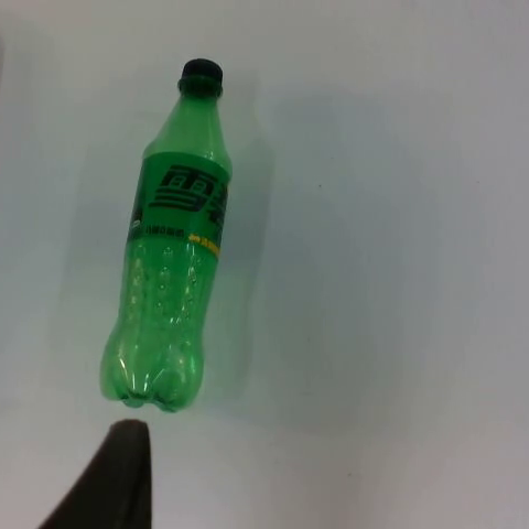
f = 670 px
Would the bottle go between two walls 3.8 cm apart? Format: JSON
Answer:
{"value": false}
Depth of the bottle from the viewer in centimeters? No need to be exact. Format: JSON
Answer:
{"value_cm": 39}
